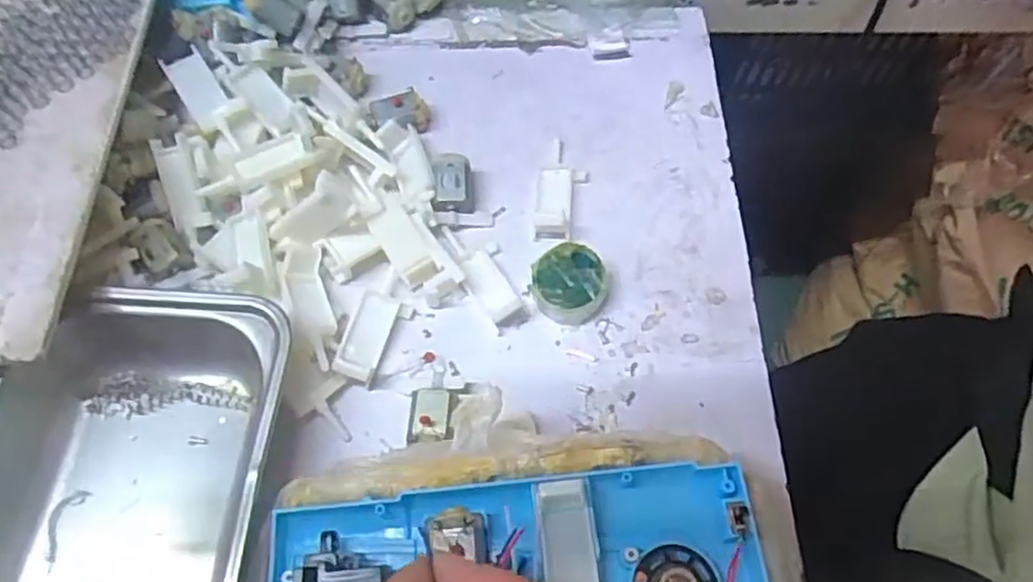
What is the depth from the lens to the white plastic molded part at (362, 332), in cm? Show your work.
Opposite edges: (382, 294), (349, 378)
Real size parallel to the image plane ≈ 3.9 cm
Apparent size = √((382 − 349)² + (378 − 294)²) = 90 px
Focal length ≈ 700 px
Depth = focal length × real size / apparent size = 700 × 3.9 / 90 = 30.3 cm
